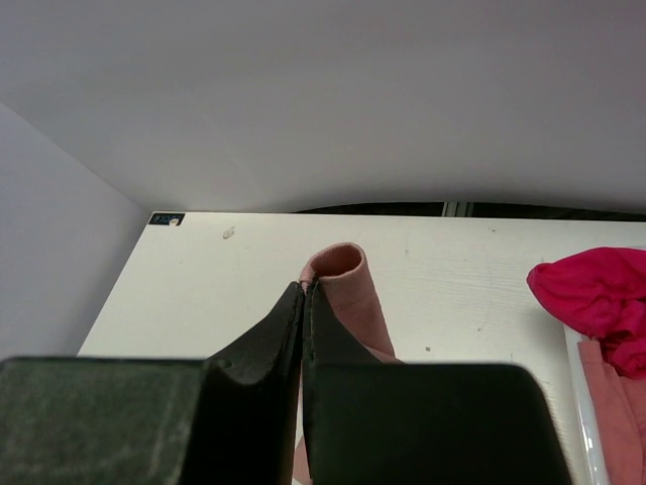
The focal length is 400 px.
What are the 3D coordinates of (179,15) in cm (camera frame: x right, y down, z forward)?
(-17.8, -28.7, 48.3)

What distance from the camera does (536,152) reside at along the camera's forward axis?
51.0cm

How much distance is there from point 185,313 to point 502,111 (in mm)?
630

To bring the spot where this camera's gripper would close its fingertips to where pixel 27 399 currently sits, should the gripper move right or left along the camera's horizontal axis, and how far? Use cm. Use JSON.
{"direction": "left", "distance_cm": 1.8}

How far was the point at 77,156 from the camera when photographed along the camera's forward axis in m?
0.830

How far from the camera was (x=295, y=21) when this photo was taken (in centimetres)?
44.9

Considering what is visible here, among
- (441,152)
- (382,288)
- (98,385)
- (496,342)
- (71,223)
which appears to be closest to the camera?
(98,385)

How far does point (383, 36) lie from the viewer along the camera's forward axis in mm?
435

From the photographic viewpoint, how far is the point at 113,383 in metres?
0.032

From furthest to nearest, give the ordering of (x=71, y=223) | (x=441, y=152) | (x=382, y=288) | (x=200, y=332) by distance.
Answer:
(x=71, y=223)
(x=200, y=332)
(x=382, y=288)
(x=441, y=152)

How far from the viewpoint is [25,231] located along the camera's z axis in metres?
0.764

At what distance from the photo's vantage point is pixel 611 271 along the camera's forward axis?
15.87 inches

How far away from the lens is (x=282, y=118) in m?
0.596

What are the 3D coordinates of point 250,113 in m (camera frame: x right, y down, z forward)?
(-0.111, -0.207, 0.605)

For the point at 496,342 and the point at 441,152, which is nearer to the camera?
the point at 496,342

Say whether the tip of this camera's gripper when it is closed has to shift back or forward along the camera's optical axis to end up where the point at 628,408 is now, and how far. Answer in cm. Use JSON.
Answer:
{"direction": "forward", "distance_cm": 20.2}

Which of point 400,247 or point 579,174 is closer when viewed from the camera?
point 579,174

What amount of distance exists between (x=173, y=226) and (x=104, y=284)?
21.0 centimetres

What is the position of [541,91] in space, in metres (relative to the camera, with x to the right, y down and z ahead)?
(0.242, -0.174, 0.434)

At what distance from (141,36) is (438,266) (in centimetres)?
52.8

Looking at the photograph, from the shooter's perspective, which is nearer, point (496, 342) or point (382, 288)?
point (496, 342)

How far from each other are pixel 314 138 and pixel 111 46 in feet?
1.032

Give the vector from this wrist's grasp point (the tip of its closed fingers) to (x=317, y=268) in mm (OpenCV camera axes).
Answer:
(4, -9, 0)

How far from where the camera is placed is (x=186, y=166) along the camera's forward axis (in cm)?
77.2

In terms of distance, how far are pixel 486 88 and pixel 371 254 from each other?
304 millimetres

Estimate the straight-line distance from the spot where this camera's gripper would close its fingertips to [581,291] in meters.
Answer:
0.358

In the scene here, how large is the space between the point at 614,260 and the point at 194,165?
67.9 cm
